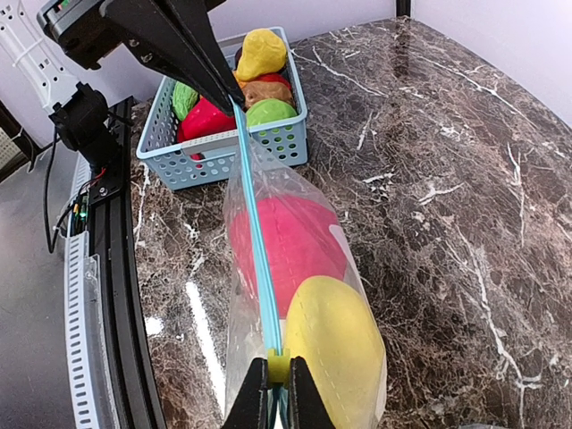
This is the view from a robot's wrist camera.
Report the point-to-point distance between the yellow slider near (279, 365) and point (57, 128).
about 459 mm

Report the point-to-point distance between the basket near (224, 156) and point (227, 295).
about 160 mm

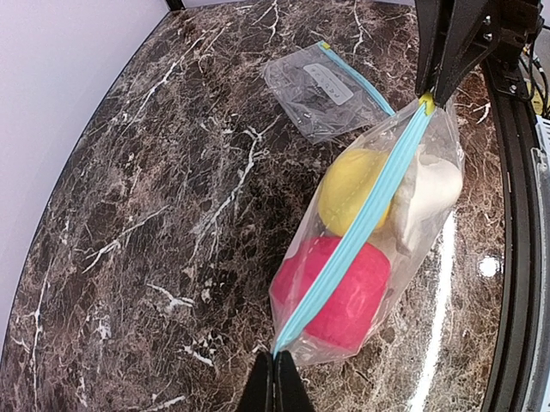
Report the point-to-point distance between point (51, 101) and point (523, 233).
about 774 mm

Report the point-to-point distance between point (161, 55) and the marble counter near (154, 215).
about 371 mm

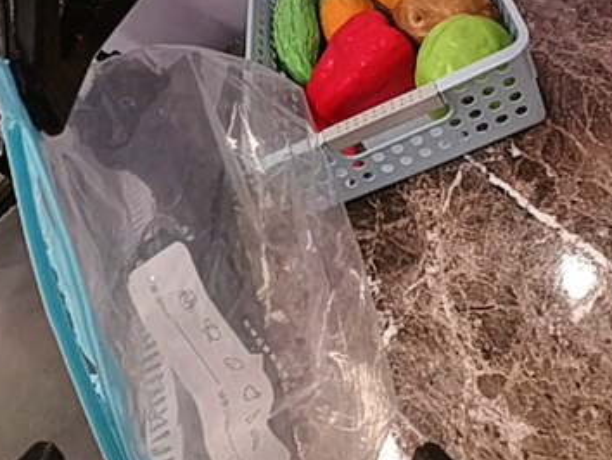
Report the point-to-point distance between the bag near (216, 261) and the basket near (443, 123).
about 252 mm

Report the point-to-point distance between point (493, 40) and the zipper near (66, 279).
about 335 mm

